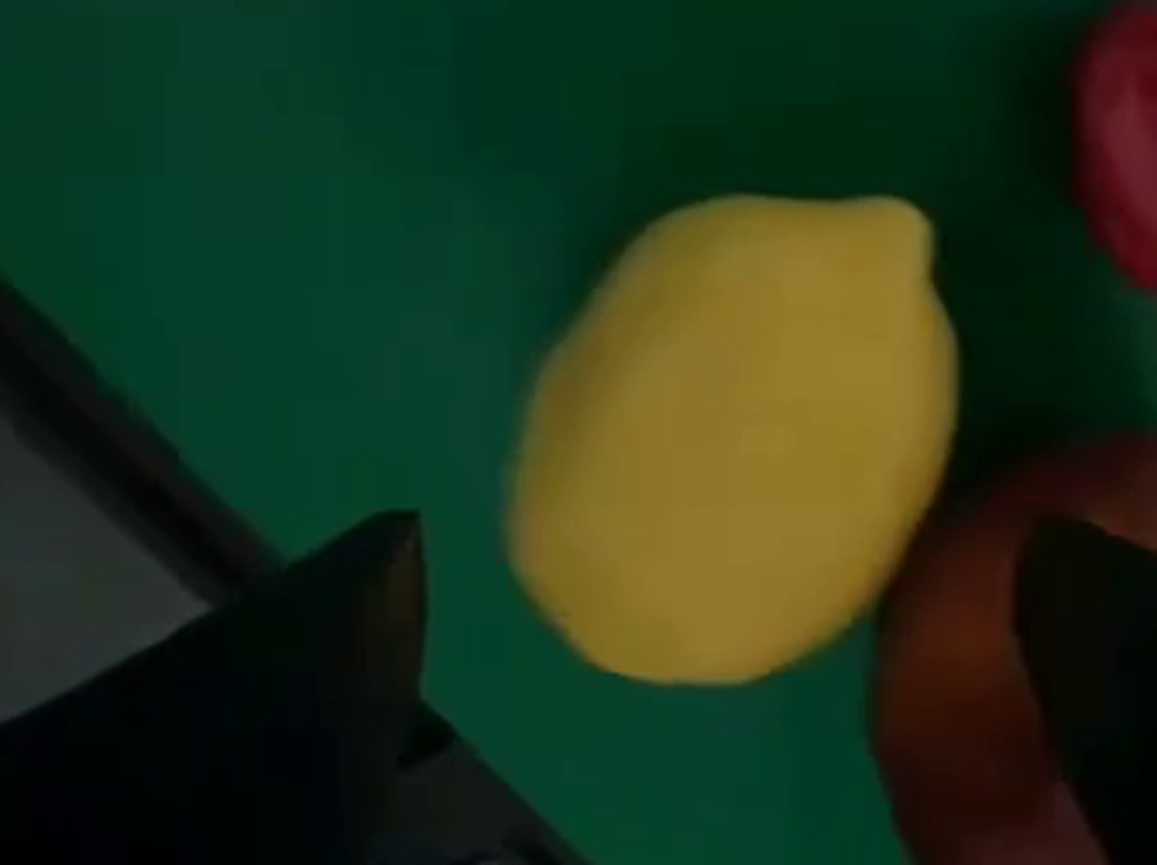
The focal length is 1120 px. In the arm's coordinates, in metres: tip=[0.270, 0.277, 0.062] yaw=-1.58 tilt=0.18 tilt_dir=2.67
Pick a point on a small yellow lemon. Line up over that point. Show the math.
Small yellow lemon: pixel (739, 482)
Going straight down, the gripper lands at: (735, 449)
Gap right in the picture ≈ 0.000 m
Gap up in the picture ≈ -0.004 m
Picture right, in the arm's axes = (cos(yaw), sin(yaw)) = (cos(-1.58), sin(-1.58)) = (-0.009, -1.000)
Picture up, in the arm's axes = (-sin(yaw), cos(yaw)) = (1.000, -0.009)
Move = gap right × picture right + gap up × picture up = 0.000 × (-0.009, -1.000) + (-0.004) × (1.000, -0.009) = (-0.004, 0.000) m
Goal = tip + move = (0.270, 0.277) + (-0.004, 0.000) = (0.266, 0.277) m
Distance to move = √((-0.004)² + 0.000²) = 0.004 m
Lined up before the move (within 0.02 m)? 0.004 < 0.02, so yes
